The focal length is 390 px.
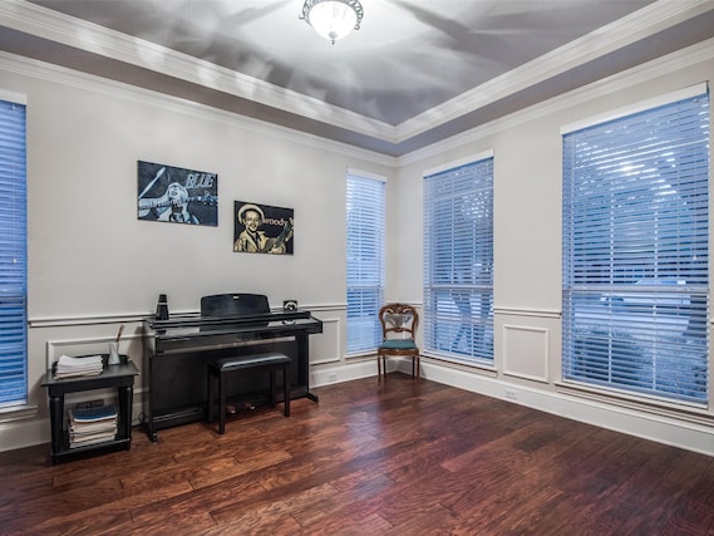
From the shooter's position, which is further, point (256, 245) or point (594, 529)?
point (256, 245)

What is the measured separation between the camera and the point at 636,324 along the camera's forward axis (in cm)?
310

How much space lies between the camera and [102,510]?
2071 mm

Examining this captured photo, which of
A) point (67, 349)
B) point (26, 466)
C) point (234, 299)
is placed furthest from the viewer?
point (234, 299)

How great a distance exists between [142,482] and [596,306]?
3630mm

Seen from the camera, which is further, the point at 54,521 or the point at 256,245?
the point at 256,245

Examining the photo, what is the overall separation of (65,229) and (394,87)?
3.05m

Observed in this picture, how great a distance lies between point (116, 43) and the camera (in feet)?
9.34

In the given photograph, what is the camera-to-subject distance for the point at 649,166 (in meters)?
3.03

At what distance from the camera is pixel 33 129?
290 centimetres

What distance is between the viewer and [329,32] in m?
2.44

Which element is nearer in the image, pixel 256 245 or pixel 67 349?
pixel 67 349

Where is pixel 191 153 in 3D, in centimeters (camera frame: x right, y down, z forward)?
(-154, -106, 362)

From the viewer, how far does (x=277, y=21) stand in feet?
9.00

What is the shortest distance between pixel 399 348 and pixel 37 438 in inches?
132

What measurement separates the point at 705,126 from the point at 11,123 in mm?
5028

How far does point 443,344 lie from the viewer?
15.5 feet

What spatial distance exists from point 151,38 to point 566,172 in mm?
3604

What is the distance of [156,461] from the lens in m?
2.63

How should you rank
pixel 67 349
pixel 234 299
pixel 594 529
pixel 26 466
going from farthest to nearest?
1. pixel 234 299
2. pixel 67 349
3. pixel 26 466
4. pixel 594 529

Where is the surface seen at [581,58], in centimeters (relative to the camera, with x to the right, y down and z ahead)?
(173, -161, 301)

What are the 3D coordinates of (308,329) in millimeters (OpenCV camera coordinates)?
(-478, 600, 3799)

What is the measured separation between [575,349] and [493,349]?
0.82 m
